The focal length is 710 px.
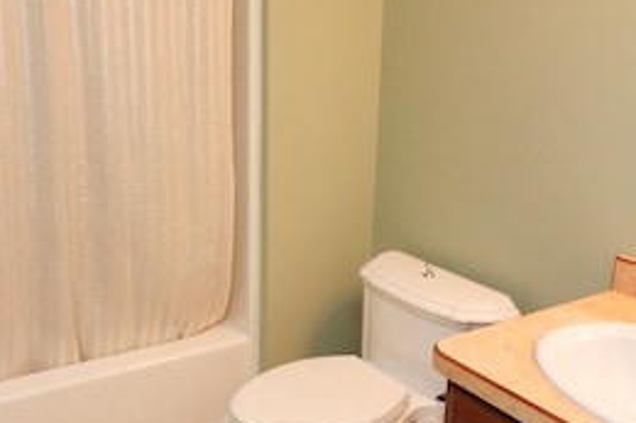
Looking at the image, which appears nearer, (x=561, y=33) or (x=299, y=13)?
(x=561, y=33)

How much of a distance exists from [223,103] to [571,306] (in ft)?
3.61

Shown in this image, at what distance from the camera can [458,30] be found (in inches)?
79.6

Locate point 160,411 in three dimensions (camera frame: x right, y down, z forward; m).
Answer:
(-0.50, 0.63, 2.15)

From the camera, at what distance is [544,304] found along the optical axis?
6.24 ft

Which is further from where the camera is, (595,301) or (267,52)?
(267,52)

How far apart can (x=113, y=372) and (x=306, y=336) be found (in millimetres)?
666

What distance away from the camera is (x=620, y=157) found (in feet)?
5.57

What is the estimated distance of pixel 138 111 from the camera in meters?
1.97

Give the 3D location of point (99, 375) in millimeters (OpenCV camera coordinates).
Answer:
(-652, 483, 2005)

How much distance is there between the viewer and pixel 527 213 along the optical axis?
191 centimetres

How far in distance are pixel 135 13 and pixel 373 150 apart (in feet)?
2.91

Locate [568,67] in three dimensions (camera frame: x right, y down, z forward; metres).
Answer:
(0.58, -0.34, 1.77)

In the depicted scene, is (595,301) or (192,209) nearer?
(595,301)

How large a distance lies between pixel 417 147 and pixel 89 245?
1031 millimetres

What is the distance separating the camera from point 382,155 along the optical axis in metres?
2.34

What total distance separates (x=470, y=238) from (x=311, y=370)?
0.58 meters

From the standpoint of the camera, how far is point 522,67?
186 cm

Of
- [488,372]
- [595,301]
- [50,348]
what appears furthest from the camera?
[50,348]

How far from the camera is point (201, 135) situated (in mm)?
2091

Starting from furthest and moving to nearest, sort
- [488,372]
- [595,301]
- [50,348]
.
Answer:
[50,348] > [595,301] > [488,372]

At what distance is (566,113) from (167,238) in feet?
3.74

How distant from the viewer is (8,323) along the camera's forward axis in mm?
1890
